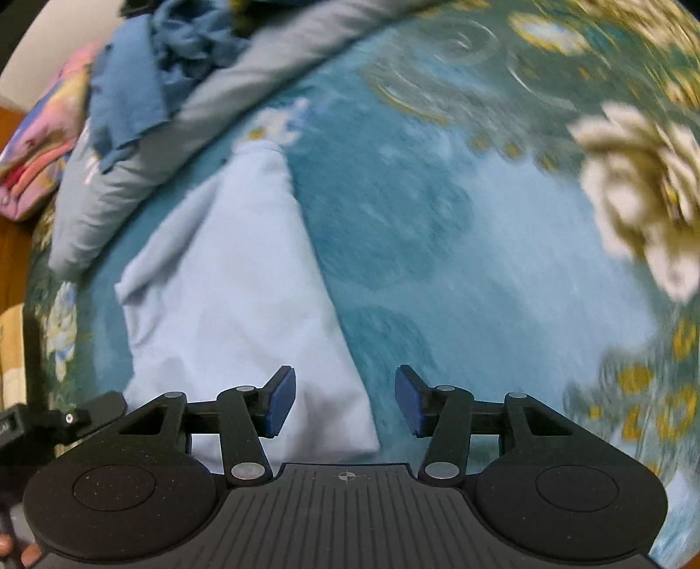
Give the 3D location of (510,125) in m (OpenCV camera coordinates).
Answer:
(0.126, -0.134, 0.203)

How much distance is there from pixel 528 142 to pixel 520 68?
93 mm

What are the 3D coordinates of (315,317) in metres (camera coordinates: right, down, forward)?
(-0.019, 0.011, 0.207)

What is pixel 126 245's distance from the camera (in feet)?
1.256

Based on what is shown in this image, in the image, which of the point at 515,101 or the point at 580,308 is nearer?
the point at 580,308

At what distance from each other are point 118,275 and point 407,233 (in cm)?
39.4

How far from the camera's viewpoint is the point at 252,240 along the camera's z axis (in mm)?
230

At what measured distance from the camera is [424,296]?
0.207 meters

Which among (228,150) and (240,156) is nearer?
(240,156)

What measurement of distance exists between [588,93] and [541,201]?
0.131 meters

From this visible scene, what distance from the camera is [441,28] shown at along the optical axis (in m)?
0.247

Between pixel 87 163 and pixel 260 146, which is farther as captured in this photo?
pixel 87 163

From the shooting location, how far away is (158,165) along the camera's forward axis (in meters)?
0.335

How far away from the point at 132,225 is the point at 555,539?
1.661 ft

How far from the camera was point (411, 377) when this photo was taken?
0.388 feet

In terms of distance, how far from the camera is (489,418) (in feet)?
0.277

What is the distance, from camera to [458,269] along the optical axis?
0.201 m

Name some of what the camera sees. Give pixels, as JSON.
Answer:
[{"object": "garment", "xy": [228, 297]}]
